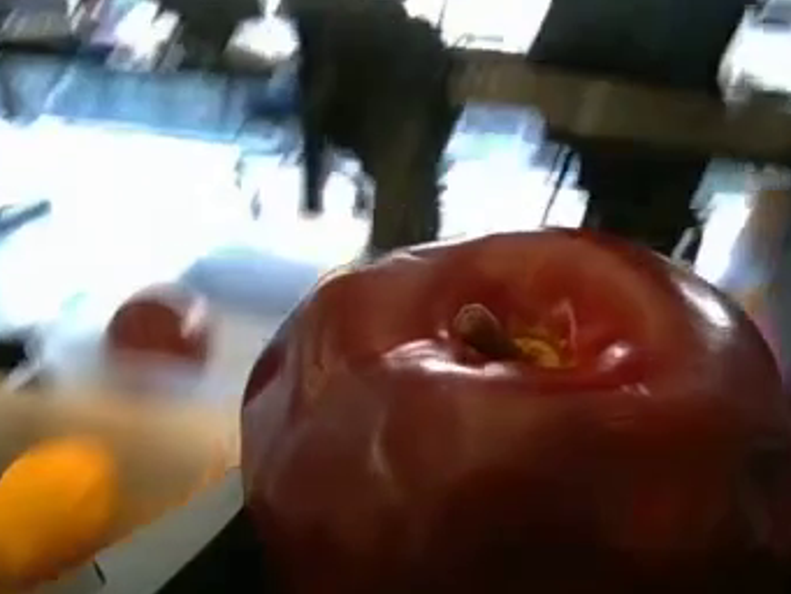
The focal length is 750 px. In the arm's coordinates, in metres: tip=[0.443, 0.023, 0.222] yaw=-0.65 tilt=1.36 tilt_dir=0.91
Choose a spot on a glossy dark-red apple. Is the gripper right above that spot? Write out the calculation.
Glossy dark-red apple: pixel (523, 495)
Where the gripper would land: (524, 505)
Offset right in the picture ≈ -0.004 m
Offset up in the picture ≈ -0.023 m
Picture right, in the arm's axes = (cos(yaw), sin(yaw)) = (cos(-0.65), sin(-0.65)) = (0.796, -0.605)
Picture up, in the arm's axes = (-sin(yaw), cos(yaw)) = (0.605, 0.796)
Move = offset right × picture right + offset up × picture up = -0.004 × (0.796, -0.605) + (-0.023) × (0.605, 0.796) = (-0.017, -0.016) m
Target = tip + move = (0.443, 0.023) + (-0.017, -0.016) = (0.426, 0.007) m
Length of the move = √((-0.017)² + (-0.016)²) = 0.023 m
Lined up (within 0.02 m)? 0.023 ≥ 0.02, so no
